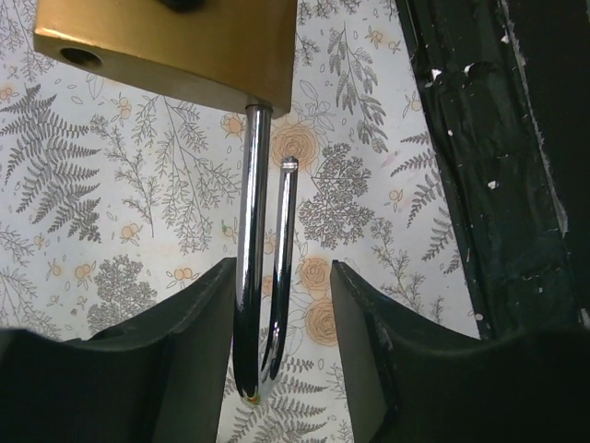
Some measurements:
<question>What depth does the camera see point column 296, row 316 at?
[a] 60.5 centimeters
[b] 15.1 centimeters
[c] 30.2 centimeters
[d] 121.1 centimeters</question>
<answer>[c]</answer>
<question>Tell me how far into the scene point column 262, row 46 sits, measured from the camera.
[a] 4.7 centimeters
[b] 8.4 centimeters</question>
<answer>[b]</answer>
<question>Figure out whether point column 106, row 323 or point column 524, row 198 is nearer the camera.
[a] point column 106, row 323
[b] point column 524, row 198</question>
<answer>[b]</answer>
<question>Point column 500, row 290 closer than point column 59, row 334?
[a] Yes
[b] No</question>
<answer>[a]</answer>
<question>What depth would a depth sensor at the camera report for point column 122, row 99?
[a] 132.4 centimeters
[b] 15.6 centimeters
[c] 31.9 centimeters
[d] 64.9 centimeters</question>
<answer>[c]</answer>
